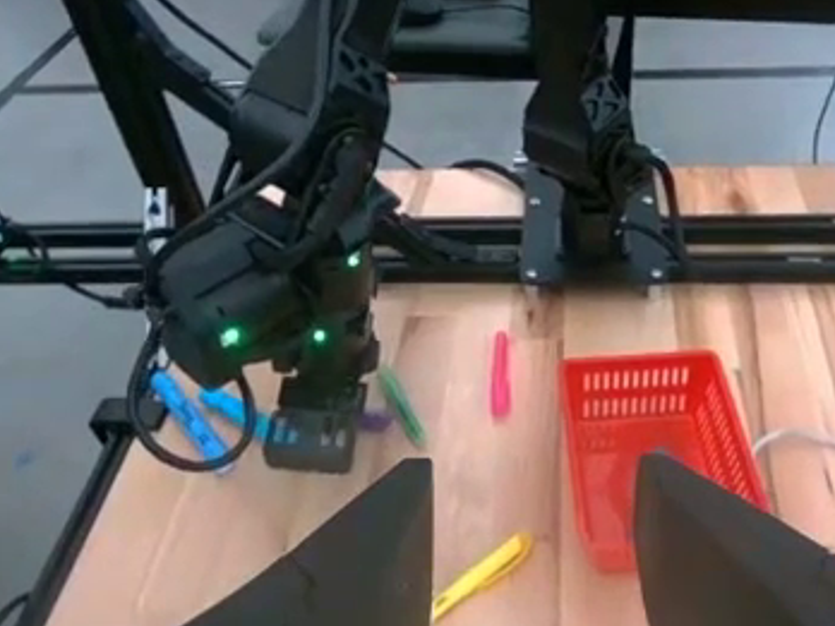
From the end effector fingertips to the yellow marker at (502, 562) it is 41.5 cm.
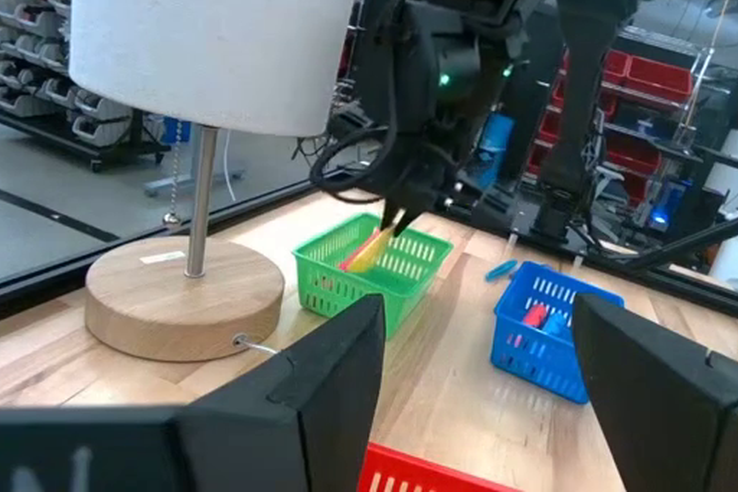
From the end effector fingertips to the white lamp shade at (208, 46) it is 24.2 cm.
